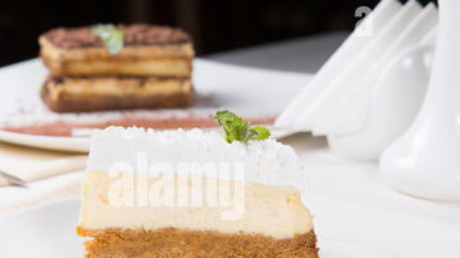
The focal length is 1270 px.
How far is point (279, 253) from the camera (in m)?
0.567
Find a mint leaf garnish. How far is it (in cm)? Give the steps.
Location: (240, 127)
Endpoints: (214, 117), (267, 137)
Span in pixels = sqrt((267 - 214)^2 + (137 - 117)^2) = 57 px
True span: about 2.5 cm
Distance from the camera = focal length * true span / span in pixels = 1270 * 2.5 / 57 = 55.7 cm
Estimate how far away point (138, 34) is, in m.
0.910
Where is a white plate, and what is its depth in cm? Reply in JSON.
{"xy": [27, 105], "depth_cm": 86.0}
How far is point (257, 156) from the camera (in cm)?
56.1
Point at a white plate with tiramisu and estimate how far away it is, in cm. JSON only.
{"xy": [106, 89], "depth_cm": 89.8}
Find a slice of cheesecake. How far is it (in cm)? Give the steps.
Location: (193, 200)
Endpoints: (85, 193), (309, 213)
Span in pixels = sqrt((309 - 85)^2 + (213 - 193)^2) = 225 px
True span: about 10.0 cm
Distance from the camera = focal length * true span / span in pixels = 1270 * 10.0 / 225 = 56.4 cm
